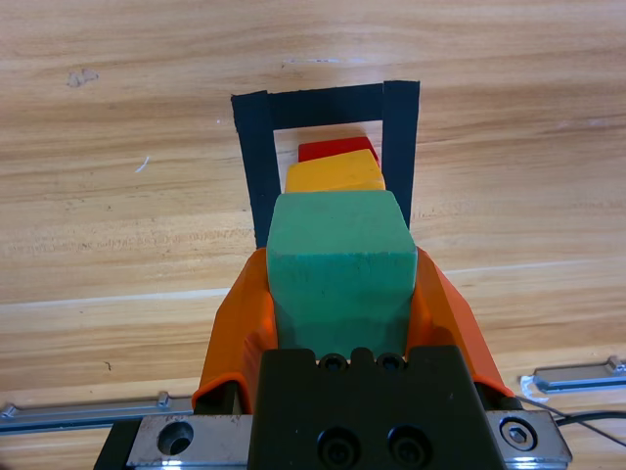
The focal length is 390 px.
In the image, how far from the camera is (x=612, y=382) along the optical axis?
32.5cm

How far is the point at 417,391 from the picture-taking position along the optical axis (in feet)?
0.227

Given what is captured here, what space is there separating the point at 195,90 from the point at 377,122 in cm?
10.1

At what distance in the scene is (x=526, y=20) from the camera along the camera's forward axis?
0.635ft

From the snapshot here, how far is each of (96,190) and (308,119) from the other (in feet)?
0.447

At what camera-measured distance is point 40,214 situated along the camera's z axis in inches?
9.47

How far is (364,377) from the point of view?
0.072 metres

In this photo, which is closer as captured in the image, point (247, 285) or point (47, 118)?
point (247, 285)

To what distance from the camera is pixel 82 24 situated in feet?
0.617

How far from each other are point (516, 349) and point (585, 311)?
2.34 inches

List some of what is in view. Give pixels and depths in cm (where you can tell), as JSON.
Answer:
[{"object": "green cube", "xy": [338, 263], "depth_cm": 10.4}, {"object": "yellow cube", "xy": [333, 175], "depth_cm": 16.6}, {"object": "red cube", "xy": [335, 149]}, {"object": "thin metal rail", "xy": [78, 410], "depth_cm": 33.0}]

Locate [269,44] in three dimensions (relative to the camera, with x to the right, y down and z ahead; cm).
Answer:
(-2.2, -9.9, 19.6)

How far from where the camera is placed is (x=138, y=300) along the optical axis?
27.9cm

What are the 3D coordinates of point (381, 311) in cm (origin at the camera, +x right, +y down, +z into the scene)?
(2.0, 2.1, 11.1)

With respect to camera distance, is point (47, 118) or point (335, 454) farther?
point (47, 118)

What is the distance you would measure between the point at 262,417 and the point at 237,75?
0.183 m

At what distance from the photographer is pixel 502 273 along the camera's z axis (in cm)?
27.8

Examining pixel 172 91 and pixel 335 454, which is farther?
pixel 172 91
